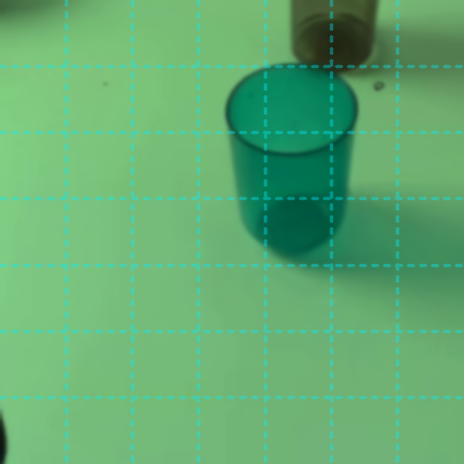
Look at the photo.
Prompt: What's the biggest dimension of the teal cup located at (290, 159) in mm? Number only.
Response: 111

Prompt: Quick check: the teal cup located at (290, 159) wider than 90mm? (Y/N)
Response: N.

